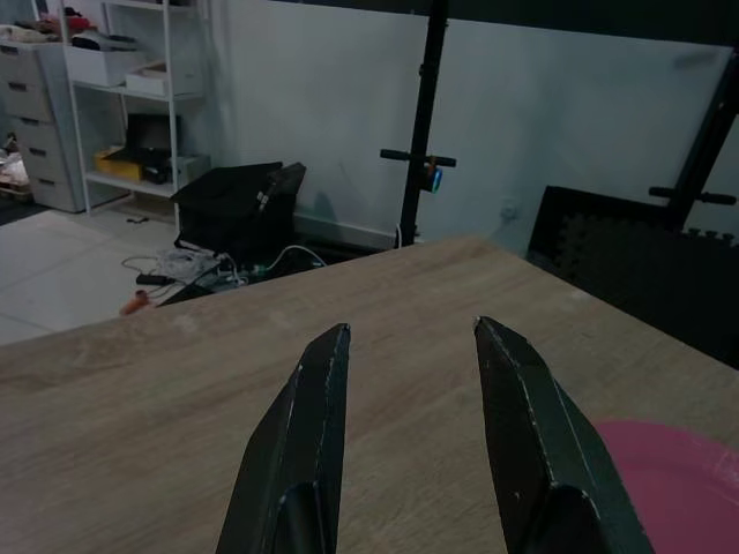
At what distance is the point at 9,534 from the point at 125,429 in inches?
3.50

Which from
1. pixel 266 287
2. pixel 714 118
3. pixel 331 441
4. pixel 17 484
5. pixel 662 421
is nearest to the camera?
pixel 331 441

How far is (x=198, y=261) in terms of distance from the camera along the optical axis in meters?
1.68

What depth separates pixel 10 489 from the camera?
0.31 m

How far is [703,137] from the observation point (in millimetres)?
1320

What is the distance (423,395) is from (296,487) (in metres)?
0.38

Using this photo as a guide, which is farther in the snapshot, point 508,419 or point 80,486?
point 80,486

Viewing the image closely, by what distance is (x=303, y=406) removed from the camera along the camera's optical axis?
0.08 metres

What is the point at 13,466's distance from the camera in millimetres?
325

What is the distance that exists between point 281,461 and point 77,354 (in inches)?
17.44

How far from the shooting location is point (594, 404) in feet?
1.44

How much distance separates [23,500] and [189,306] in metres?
0.23

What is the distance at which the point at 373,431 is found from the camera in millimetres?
385

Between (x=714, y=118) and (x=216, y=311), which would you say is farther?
(x=714, y=118)

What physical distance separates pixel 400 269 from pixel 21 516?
0.45m

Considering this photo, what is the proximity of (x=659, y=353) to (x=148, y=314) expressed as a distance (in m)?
0.55

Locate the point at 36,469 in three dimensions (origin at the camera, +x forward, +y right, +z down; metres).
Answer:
(0.326, -0.238, 0.134)

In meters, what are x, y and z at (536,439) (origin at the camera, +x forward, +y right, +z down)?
(0.071, 0.024, 0.025)

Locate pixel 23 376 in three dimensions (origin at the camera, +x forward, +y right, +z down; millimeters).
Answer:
(396, -300, 84)

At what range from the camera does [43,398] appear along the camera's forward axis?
0.38m

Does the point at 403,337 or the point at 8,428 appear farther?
the point at 403,337

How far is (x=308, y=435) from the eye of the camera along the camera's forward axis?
2.83 inches

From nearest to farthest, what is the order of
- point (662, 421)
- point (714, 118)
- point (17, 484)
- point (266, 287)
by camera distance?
point (17, 484), point (662, 421), point (266, 287), point (714, 118)
